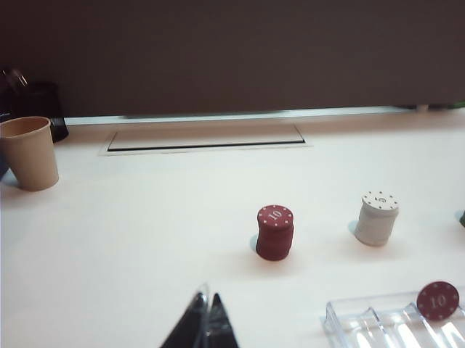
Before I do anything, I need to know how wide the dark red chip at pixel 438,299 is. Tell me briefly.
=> The dark red chip at pixel 438,299: about 0.038 m.
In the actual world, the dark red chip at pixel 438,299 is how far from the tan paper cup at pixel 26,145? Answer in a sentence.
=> I'd say 0.520 m.
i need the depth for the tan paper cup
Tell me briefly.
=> Approximately 0.456 m.
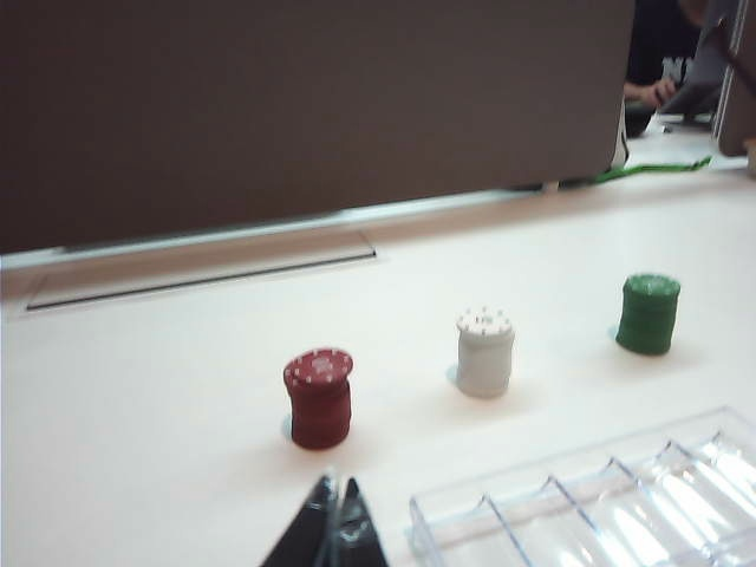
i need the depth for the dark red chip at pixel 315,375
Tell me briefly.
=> Approximately 0.329 m.
